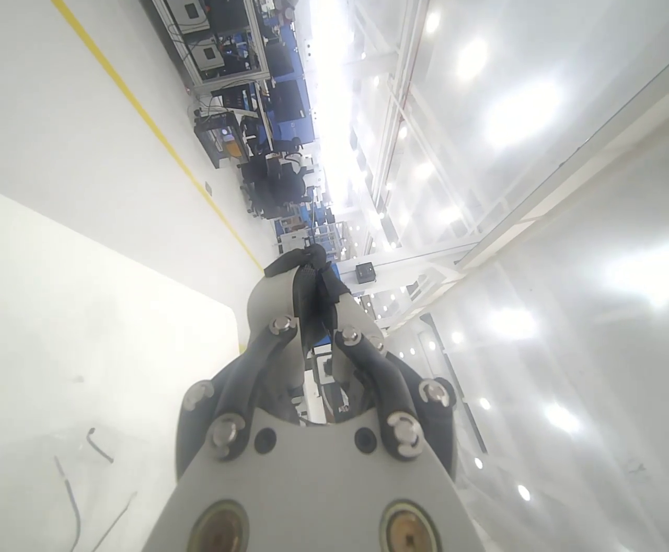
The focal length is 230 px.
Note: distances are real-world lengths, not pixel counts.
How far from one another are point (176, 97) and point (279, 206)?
2048 millimetres

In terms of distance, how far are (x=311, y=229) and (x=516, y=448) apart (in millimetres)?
6183

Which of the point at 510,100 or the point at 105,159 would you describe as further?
the point at 510,100

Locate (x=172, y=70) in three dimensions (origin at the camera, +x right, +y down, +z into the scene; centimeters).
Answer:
(-144.8, -197.4, 225.8)

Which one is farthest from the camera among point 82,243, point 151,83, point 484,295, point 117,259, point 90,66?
point 484,295

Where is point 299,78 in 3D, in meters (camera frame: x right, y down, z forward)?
(-0.282, -2.446, 2.918)

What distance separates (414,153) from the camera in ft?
18.548

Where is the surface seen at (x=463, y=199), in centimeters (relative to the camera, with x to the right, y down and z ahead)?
(287.5, -152.0, 473.5)

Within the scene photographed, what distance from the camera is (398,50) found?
4.964m

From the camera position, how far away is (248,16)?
2106 mm

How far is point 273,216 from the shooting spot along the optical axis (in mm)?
4314

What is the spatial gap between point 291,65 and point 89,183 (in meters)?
2.878

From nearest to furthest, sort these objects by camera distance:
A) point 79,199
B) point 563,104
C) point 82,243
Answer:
point 82,243 < point 79,199 < point 563,104

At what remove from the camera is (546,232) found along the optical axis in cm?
380.1

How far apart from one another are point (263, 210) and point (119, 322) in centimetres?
409.2

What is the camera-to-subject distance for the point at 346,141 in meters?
6.312

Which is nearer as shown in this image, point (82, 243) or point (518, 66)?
point (82, 243)

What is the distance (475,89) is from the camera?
392.0 cm

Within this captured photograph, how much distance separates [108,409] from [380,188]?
7.220 meters

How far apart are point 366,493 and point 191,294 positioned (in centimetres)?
57.9

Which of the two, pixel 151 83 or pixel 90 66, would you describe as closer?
pixel 90 66

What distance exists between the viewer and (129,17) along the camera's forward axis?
174.3cm

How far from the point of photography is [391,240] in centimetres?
686.3
